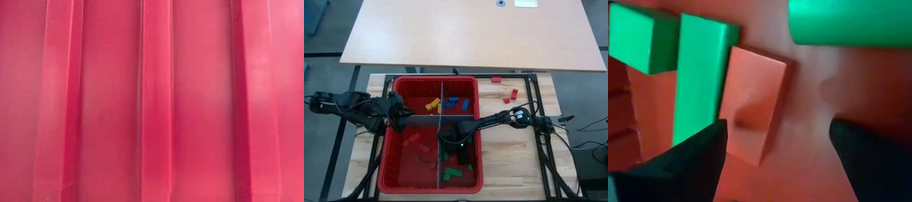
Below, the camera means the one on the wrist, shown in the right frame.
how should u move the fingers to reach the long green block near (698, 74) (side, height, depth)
left 4.8 centimetres, up 2.4 centimetres, forward 1.8 centimetres

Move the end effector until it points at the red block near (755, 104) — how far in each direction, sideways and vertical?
left 1.6 centimetres, up 1.2 centimetres

